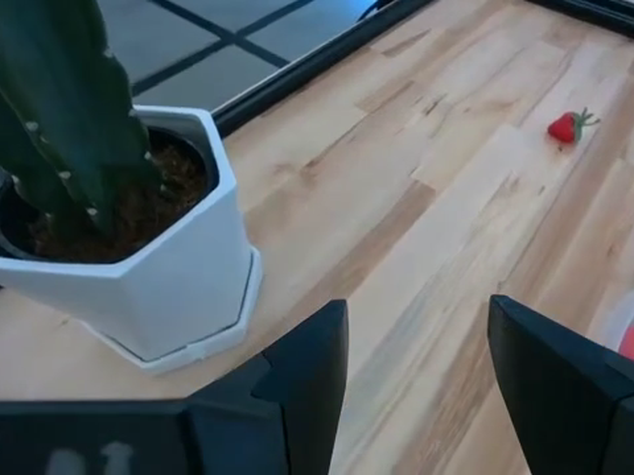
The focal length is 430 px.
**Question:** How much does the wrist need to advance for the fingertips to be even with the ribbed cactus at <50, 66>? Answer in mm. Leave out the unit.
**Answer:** 83

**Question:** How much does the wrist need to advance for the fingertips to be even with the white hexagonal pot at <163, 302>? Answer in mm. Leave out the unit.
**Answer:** 117

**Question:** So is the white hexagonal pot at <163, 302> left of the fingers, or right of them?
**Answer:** left

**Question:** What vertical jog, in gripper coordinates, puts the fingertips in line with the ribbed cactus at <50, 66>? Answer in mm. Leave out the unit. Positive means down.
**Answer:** -63

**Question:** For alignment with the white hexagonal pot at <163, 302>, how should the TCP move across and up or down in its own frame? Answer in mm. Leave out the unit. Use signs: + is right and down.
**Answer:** -131, 59

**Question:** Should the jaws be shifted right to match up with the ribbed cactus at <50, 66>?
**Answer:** No.

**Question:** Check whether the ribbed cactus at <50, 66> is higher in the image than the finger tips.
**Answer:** Yes.

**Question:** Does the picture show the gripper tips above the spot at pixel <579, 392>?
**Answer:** Yes.

